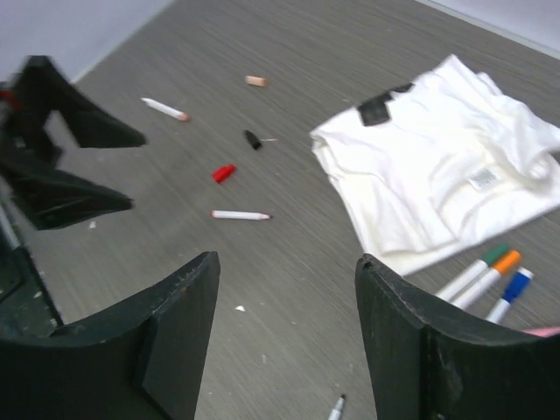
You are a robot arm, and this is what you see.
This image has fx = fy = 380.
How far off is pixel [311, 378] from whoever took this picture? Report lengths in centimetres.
39.2cm

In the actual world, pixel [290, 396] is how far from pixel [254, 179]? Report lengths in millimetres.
275mm

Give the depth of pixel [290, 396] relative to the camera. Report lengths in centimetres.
39.0cm

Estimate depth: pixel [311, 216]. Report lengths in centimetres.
47.4cm

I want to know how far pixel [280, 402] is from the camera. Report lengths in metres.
0.391m

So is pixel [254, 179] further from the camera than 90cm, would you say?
no

